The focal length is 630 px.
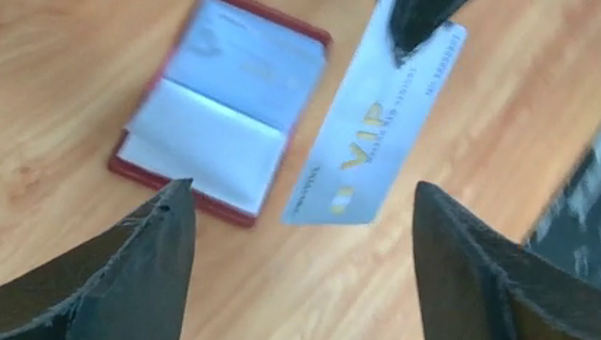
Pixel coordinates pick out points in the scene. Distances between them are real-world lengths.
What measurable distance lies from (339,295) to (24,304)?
1.141ft

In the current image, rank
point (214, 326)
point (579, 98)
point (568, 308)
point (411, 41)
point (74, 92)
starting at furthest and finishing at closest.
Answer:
1. point (579, 98)
2. point (74, 92)
3. point (214, 326)
4. point (411, 41)
5. point (568, 308)

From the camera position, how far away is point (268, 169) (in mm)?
419

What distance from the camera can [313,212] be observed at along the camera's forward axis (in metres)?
0.222

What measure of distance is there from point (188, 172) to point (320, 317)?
0.410ft

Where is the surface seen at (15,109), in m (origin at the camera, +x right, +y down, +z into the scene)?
(-0.187, -0.040, 0.411)

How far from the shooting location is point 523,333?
0.078m

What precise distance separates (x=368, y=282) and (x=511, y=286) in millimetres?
338

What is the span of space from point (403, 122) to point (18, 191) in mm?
274

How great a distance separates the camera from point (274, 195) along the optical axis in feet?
1.398

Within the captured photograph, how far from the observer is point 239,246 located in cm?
41.2

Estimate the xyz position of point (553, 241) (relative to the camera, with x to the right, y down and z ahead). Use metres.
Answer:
(0.180, 0.051, 0.449)

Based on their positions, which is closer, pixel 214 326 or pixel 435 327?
pixel 435 327

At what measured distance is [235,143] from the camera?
41.8 cm

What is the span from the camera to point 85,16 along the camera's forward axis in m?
0.439

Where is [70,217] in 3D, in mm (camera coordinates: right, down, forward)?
(-144, 29, 397)

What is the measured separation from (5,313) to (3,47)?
398 mm

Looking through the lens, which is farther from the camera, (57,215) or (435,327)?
(57,215)

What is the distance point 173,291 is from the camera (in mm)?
128

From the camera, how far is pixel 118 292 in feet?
0.298

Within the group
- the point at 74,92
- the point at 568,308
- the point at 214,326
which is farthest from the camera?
the point at 74,92

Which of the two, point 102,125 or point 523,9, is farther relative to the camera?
point 523,9

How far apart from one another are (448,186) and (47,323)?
1.330 ft
